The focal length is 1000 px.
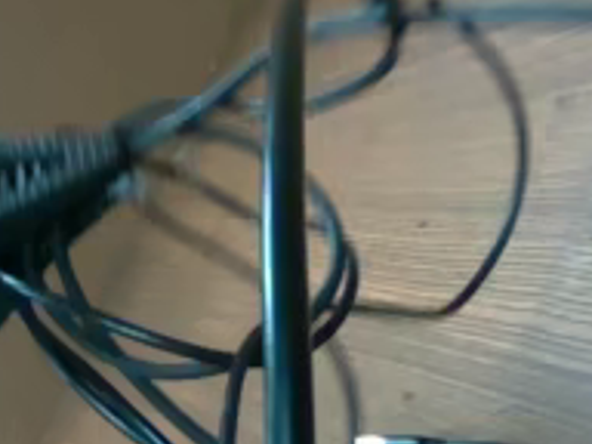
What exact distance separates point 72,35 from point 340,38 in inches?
14.33

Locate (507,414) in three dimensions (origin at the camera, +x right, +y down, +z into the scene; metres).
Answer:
(0.069, 0.063, 0.326)

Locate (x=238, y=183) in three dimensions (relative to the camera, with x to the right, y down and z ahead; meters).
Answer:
(-0.040, -0.027, 0.715)

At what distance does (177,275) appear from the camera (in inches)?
29.69

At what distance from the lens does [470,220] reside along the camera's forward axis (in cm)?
40.5

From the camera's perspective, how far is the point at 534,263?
1.153 ft

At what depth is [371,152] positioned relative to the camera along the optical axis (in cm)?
52.7

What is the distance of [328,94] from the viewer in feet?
2.02

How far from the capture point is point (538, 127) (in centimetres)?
39.2

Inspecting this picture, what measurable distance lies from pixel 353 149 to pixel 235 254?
0.13 meters

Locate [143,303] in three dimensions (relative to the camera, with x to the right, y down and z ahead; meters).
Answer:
(-0.122, 0.066, 0.801)

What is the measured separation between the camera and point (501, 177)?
398 mm

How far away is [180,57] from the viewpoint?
0.96 m

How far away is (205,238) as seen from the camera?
72.8cm
